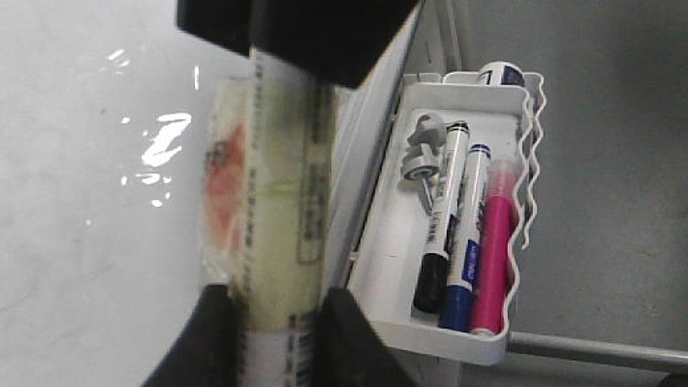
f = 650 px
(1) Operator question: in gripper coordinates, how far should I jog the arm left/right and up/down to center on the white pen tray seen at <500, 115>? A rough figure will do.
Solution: The gripper should go 17cm right and 7cm down.
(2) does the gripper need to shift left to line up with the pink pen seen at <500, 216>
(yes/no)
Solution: no
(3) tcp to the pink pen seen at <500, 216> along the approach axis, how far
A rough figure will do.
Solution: 25cm ahead.
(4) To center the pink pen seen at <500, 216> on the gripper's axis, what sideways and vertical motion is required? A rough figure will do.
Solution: You'd move 14cm right and 10cm down.
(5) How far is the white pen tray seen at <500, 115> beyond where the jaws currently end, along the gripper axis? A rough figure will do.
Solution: 35cm more.
